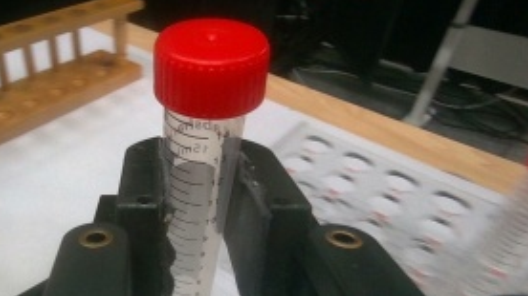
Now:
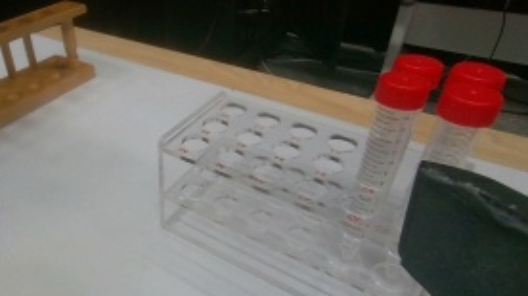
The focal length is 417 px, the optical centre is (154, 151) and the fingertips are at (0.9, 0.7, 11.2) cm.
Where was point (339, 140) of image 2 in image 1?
[447, 198]
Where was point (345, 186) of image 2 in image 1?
[463, 261]
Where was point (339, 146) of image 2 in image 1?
[447, 206]
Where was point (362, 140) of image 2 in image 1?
[481, 204]
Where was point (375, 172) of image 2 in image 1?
[510, 253]
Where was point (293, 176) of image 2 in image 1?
[397, 239]
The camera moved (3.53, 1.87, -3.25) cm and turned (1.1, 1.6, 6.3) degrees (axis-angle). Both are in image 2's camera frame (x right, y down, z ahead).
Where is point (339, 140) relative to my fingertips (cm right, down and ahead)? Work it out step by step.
Match in image 1: (447, 198)
Lens distortion: small
Without the rotation = (447, 198) rotated by (-1.1, -1.6, -6.3) degrees = (434, 174)
Parallax in x = 434 - 339 = 95 px
Pixels from centre = 434 - 154 = 280 px
Depth = (focal length * move right - pixels from centre * move ahead) / parallax = (417 * 3.53 - 280 * (-3.25)) / 95 = (1472.01 - (-910)) / 95 = 2382.01 / 95 = 25.1 cm
Right of the camera = (x - centre x) * depth / focal length = (339 - 154) * 25.1 / 417 = 11.1 cm
Down from the camera = (y - centre y) * depth / focal length = (140 - 151) * 25.1 / 417 = -0.7 cm
Offset = (right, down, depth) - fingertips = (11.1, -0.7, 25.1) - (0.9, 0.7, 11.2) = (10.2, -1.4, 13.9) cm
Between the fingers? no
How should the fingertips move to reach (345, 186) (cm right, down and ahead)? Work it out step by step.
Match in image 1: (463, 261)
Lens distortion: small
Without the rotation = (463, 261) rotated by (-1.1, -1.6, -6.3) degrees = (457, 234)
Parallax in x = 457 - 345 = 112 px
Pixels from centre = 457 - 154 = 303 px
Depth = (focal length * move right - pixels from centre * move ahead) / parallax = (417 * 3.53 - 303 * (-3.25)) / 112 = (1472.01 - (-984.75)) / 112 = 2456.76 / 112 = 21.9 cm
Right of the camera = (x - centre x) * depth / focal length = (345 - 154) * 21.9 / 417 = 10.0 cm
Down from the camera = (y - centre y) * depth / focal length = (186 - 151) * 21.9 / 417 = 1.8 cm
Offset = (right, down, depth) - fingertips = (10.0, 1.8, 21.9) - (0.9, 0.7, 11.2) = (9.1, 1.1, 10.7) cm
Between the fingers? no
